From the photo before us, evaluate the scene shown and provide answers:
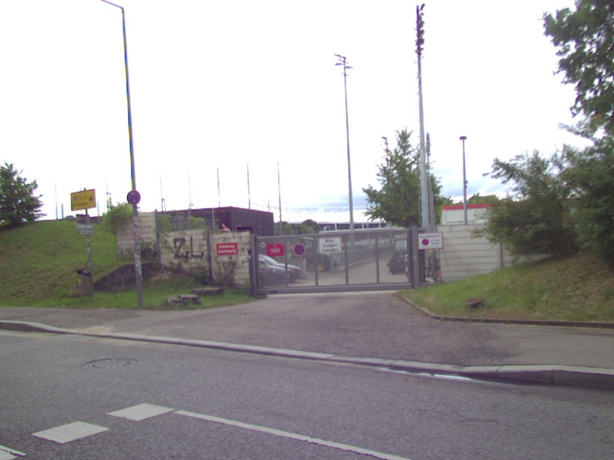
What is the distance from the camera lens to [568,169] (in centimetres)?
1160

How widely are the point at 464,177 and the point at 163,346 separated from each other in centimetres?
1772

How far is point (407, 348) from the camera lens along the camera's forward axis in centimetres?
853

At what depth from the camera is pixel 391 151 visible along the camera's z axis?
2808 inches

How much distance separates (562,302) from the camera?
10.3 m

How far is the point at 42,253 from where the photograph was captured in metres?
24.7

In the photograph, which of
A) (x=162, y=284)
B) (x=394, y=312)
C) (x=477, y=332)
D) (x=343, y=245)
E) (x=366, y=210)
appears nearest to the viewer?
(x=477, y=332)

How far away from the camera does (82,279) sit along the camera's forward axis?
18.3 meters

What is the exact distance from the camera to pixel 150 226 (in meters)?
21.9

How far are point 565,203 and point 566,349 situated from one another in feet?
21.1

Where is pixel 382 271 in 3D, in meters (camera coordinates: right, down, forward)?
(2.40, 1.32, 18.84)

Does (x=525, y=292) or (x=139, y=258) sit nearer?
(x=525, y=292)

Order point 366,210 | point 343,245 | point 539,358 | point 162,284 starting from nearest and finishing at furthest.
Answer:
point 539,358
point 343,245
point 162,284
point 366,210

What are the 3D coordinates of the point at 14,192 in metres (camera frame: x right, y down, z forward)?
(-15.52, -1.93, 30.52)

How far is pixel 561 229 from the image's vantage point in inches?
488

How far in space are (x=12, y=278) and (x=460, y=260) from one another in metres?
17.1

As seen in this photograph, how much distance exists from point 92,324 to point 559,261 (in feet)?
32.8

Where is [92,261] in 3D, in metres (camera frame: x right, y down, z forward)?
(-8.05, 1.16, 21.53)

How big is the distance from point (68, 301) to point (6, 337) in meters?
7.27

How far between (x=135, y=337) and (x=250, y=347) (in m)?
2.74

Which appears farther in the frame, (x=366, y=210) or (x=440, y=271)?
(x=366, y=210)

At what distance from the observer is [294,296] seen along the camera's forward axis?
1916 centimetres

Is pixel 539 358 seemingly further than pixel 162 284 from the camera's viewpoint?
No
